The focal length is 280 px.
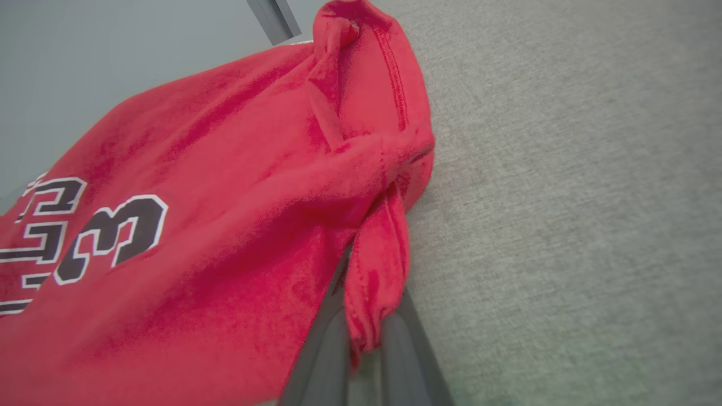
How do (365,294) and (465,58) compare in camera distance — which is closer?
(365,294)

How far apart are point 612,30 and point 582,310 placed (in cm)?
13.6

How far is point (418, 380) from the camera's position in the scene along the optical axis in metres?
0.055

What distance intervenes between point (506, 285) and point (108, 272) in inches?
6.68

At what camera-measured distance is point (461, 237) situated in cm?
9.5

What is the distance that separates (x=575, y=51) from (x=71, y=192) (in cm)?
28.4

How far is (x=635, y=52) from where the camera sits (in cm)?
11.1

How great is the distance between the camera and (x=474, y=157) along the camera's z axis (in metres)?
0.110

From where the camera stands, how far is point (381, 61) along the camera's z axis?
157mm

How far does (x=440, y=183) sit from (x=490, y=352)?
61 mm

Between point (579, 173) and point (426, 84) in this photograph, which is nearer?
point (579, 173)

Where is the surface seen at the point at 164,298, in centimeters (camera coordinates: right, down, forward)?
(-7.1, 2.7, 10.0)

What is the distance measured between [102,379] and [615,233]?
0.181m

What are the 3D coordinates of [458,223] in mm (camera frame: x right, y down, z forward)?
(34, 0, 98)

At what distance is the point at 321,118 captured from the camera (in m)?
0.135

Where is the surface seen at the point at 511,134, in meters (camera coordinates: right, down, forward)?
(0.060, -0.036, 0.110)

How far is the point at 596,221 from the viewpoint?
0.084 meters

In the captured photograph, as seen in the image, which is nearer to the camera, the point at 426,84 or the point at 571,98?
the point at 571,98

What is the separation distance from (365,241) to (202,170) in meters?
0.110

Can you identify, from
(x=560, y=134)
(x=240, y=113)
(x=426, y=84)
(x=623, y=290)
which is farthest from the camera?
(x=240, y=113)

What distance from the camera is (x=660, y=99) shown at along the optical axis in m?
0.097

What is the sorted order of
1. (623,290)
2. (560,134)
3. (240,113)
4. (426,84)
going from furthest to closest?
(240,113) > (426,84) > (560,134) > (623,290)

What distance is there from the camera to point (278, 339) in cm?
9.0
